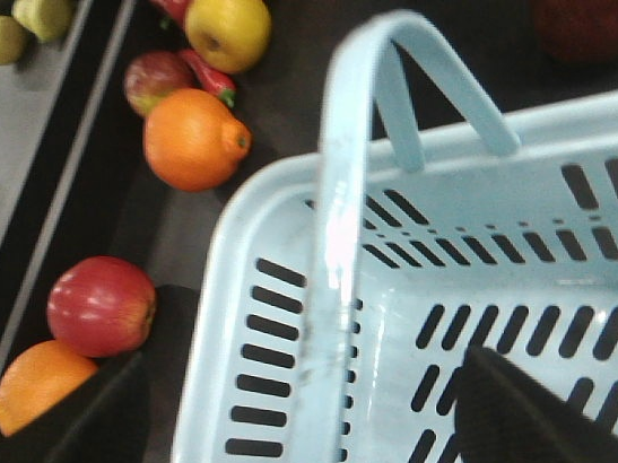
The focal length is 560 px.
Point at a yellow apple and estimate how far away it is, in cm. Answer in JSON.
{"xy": [228, 31], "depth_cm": 50.8}
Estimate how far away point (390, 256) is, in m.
0.354
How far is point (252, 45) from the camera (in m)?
0.522
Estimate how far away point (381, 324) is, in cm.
37.7
